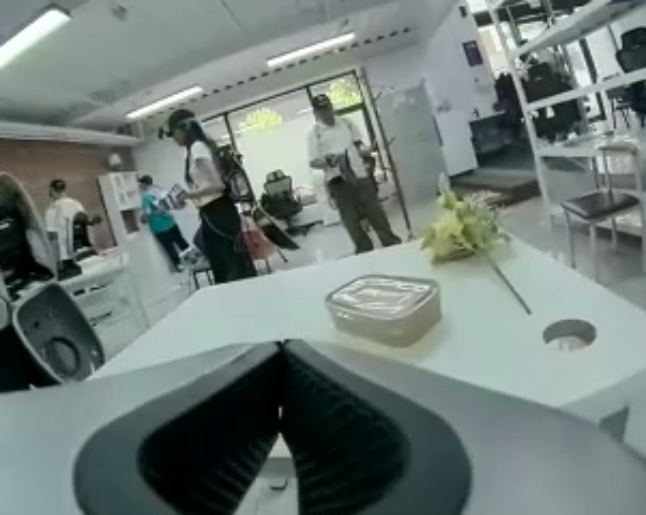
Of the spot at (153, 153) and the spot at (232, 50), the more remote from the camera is the spot at (153, 153).
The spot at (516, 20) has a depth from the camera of 4.26 metres.
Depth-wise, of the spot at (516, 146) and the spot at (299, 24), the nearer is the spot at (299, 24).
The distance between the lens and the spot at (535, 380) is 0.29 metres.
